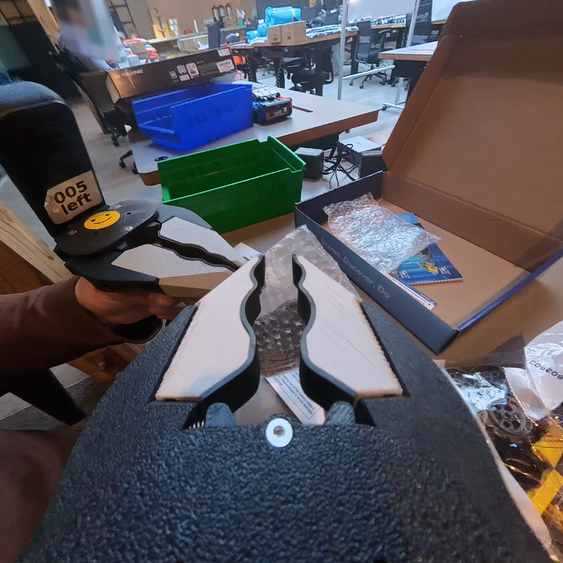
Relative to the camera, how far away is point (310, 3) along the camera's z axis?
4131 mm

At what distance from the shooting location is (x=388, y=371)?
70mm

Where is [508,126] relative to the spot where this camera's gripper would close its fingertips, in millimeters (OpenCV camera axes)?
(340, -219, 202)

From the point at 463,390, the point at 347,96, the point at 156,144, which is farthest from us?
the point at 347,96

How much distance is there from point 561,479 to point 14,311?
0.515 metres

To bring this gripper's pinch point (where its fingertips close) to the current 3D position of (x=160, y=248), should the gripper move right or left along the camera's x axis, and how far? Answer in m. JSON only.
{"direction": "left", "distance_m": 0.086}

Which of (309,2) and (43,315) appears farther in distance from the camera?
(309,2)

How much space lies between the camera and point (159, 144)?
0.701m

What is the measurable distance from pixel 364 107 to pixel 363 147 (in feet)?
0.835

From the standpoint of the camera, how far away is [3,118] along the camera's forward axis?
0.122m

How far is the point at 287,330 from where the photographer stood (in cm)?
15.2

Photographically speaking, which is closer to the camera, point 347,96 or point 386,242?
point 386,242

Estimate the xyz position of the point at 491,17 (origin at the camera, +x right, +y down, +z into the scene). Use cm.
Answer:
(30.4, -38.2, 34.2)

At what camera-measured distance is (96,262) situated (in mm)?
162

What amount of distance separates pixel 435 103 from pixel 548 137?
7.35 inches

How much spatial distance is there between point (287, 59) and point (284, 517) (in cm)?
466.5

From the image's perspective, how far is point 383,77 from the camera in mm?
4452

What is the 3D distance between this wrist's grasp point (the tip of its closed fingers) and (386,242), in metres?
0.306

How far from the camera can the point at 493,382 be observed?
23.0 centimetres

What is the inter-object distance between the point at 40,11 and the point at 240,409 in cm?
545.8

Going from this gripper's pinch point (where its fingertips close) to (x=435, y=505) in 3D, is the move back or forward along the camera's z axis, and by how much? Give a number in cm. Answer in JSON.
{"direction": "back", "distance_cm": 11.1}

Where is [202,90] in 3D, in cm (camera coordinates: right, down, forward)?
(-26.2, -63.4, 78.5)

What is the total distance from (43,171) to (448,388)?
9.32 inches

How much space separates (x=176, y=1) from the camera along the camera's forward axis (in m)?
4.574

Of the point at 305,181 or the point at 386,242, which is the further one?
the point at 305,181

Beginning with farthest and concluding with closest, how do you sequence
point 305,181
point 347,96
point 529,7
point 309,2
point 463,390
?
point 309,2 → point 347,96 → point 305,181 → point 529,7 → point 463,390

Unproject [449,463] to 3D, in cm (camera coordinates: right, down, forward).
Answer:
(3.6, 3.9, 5.0)
